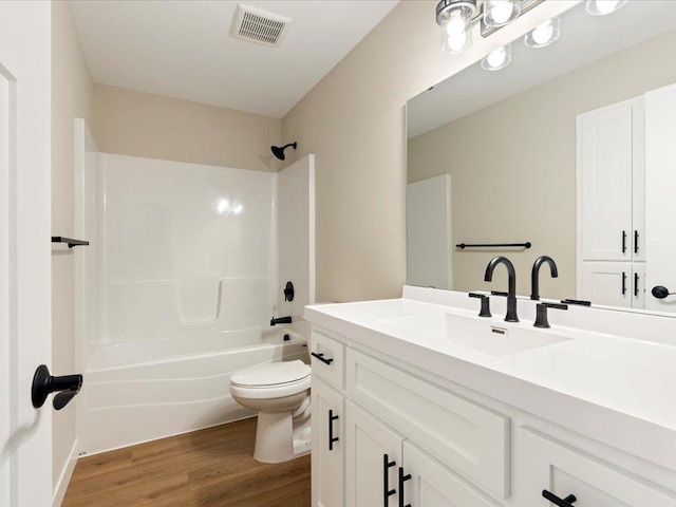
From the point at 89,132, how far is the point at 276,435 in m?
2.31

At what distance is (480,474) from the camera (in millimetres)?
742

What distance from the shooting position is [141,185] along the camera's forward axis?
2977 mm

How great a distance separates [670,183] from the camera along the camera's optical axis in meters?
0.96

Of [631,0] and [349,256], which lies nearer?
[631,0]

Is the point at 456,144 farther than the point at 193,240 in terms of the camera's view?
No

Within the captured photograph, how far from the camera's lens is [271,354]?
2.76 metres

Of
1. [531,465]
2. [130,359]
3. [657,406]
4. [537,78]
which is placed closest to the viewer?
[657,406]

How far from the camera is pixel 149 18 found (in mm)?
2018

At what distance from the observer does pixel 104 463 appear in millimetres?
2092

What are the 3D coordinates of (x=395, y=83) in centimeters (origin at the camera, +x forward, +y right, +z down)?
(191, 30, -89)

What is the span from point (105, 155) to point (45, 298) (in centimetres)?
268

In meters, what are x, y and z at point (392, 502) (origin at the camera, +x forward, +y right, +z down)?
(1.01, 0.15, 0.69)

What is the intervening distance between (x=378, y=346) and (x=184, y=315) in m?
2.53

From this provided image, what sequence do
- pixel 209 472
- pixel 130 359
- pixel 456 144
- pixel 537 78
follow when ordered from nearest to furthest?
1. pixel 537 78
2. pixel 456 144
3. pixel 209 472
4. pixel 130 359

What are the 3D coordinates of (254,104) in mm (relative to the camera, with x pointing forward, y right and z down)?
(3176, -736, -1310)

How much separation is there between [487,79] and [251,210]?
2435 millimetres

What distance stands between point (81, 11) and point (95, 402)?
224 centimetres

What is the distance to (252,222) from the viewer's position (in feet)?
11.2

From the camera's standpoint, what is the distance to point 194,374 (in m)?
2.46

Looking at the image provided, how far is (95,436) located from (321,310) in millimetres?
1817

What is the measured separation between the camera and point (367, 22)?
2.03 m
